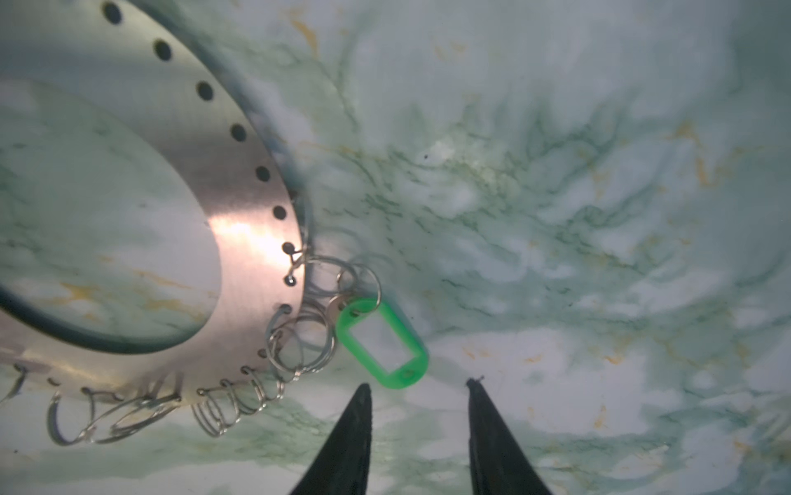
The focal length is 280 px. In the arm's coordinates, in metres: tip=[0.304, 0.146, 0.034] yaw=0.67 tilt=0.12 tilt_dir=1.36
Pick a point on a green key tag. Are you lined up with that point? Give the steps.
Green key tag: pixel (366, 331)
Going straight down, the gripper lands at: (407, 346)
Error right in the image: about -0.017 m
Error up in the image: about 0.007 m
Image right, in the arm's axes = (cos(yaw), sin(yaw)) = (cos(0.67), sin(0.67)) = (0.784, 0.621)
Image up, in the arm's axes = (-sin(yaw), cos(yaw)) = (-0.621, 0.784)
Move = error right * image right + error up * image up = -0.017 * (0.784, 0.621) + 0.007 * (-0.621, 0.784) = (-0.018, -0.005) m
New position = tip + move = (0.304, 0.146) + (-0.018, -0.005) = (0.286, 0.141) m
Distance to move = sqrt((-0.018)^2 + (-0.005)^2) = 0.019 m
Lined up (within 0.02 m)? 0.019 < 0.02, so yes
